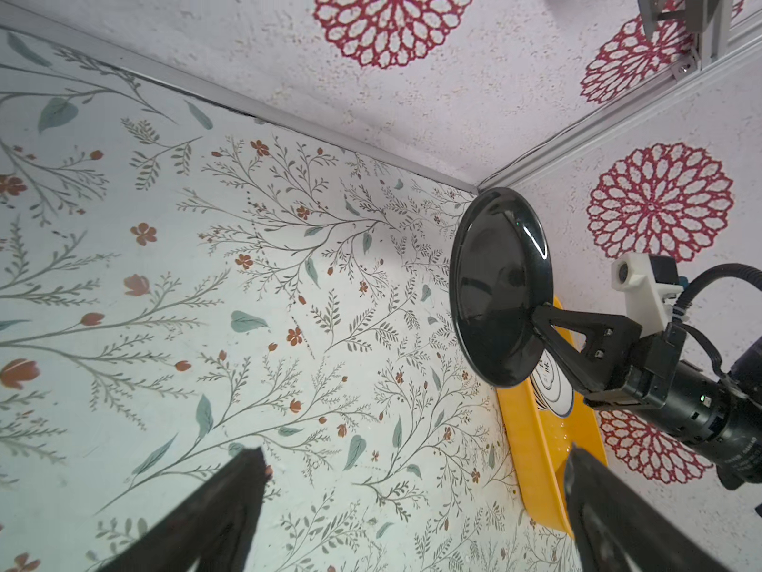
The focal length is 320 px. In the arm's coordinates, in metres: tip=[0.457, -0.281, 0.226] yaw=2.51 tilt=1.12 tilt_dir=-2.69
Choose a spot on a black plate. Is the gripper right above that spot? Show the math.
Black plate: at (499, 260)
Spot straight below the gripper: (199, 459)
Gap right in the picture ≈ 0.147 m
Gap up in the picture ≈ 0.142 m
Picture right, in the arm's axes = (cos(yaw), sin(yaw)) = (cos(2.51), sin(2.51)) = (-0.807, 0.590)
Picture up, in the arm's axes = (-sin(yaw), cos(yaw)) = (-0.590, -0.807)
Move = gap right · picture right + gap up · picture up = 0.147 · (-0.807, 0.590) + 0.142 · (-0.590, -0.807) = (-0.202, -0.028) m
New position = tip + move = (0.457, -0.281) + (-0.202, -0.028) = (0.255, -0.309) m
Distance to move = √((-0.202)² + (-0.028)²) = 0.204 m
Lined up (within 0.02 m)? 0.204 ≥ 0.02, so no
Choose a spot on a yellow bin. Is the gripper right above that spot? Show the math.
Yellow bin: at (540, 434)
Spot straight below the gripper: (199, 459)
Gap right in the picture ≈ 0.410 m
Gap up in the picture ≈ 0.024 m
Picture right, in the arm's axes = (cos(yaw), sin(yaw)) = (cos(2.51), sin(2.51)) = (-0.807, 0.590)
Picture up, in the arm's axes = (-sin(yaw), cos(yaw)) = (-0.590, -0.807)
Move = gap right · picture right + gap up · picture up = 0.410 · (-0.807, 0.590) + 0.024 · (-0.590, -0.807) = (-0.345, 0.223) m
New position = tip + move = (0.457, -0.281) + (-0.345, 0.223) = (0.112, -0.058) m
Distance to move = √((-0.345)² + 0.223²) = 0.411 m
Lined up (within 0.02 m)? 0.411 ≥ 0.02, so no
